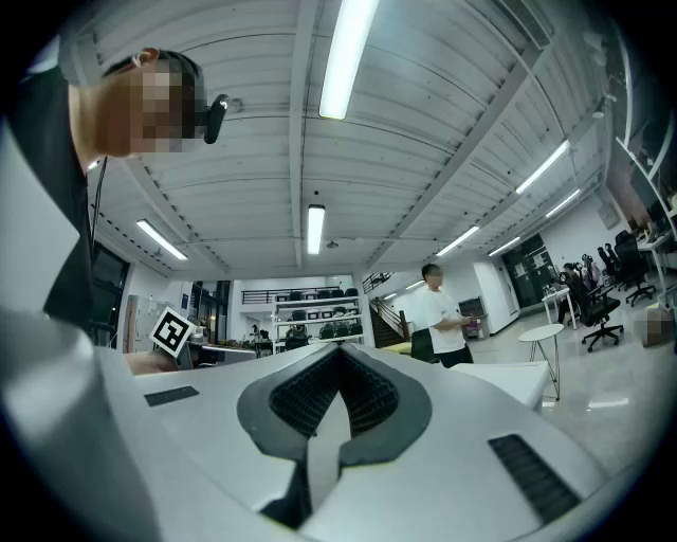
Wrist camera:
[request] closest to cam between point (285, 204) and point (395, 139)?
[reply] Pretty sure it's point (395, 139).
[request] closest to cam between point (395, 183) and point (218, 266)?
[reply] Pretty sure it's point (395, 183).
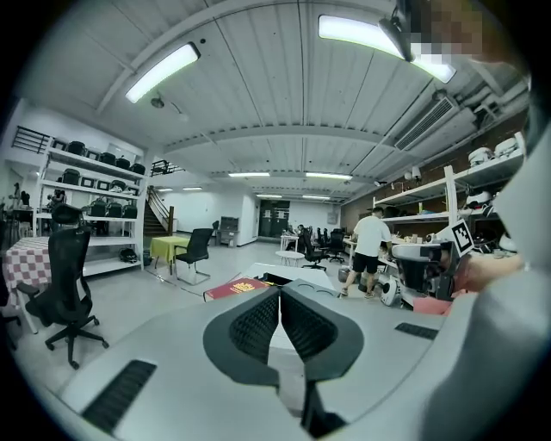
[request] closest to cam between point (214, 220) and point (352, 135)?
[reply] Pretty sure it's point (352, 135).
